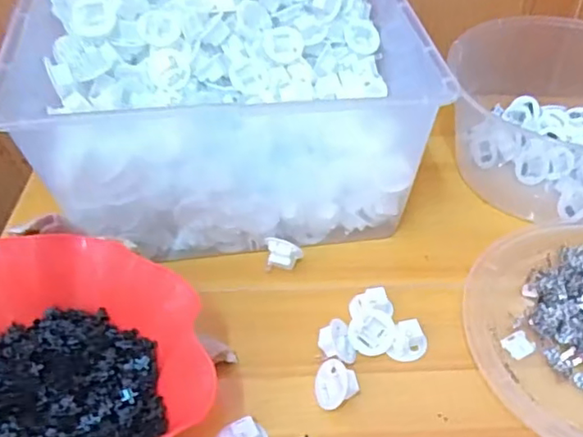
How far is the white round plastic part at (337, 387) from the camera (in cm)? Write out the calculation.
Edge pixels: (332, 358), (332, 410)
Actual size ≈ 3.5 cm
Size in pixels = 410 - 358 = 52 px
Focal length ≈ 590 px
Depth = focal length × actual size / size in pixels = 590 × 3.5 / 52 = 39.7 cm
